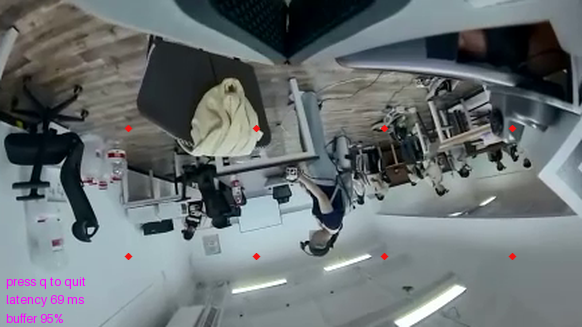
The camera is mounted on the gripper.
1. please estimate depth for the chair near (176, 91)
19.1 in.
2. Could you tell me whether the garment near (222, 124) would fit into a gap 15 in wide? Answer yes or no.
Yes.
